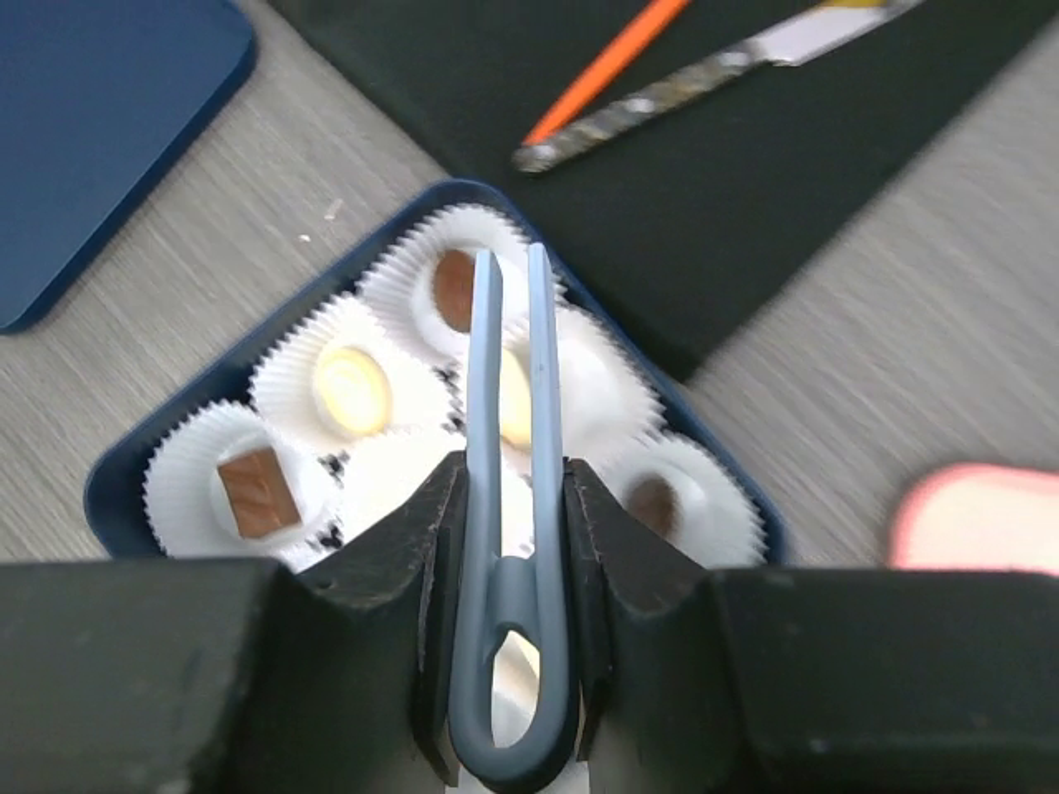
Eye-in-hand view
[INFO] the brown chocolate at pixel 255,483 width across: 2.3 cm
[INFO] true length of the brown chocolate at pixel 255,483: 3.4 cm
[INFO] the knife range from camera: 27.2 cm
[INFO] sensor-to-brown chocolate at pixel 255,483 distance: 25.7 cm
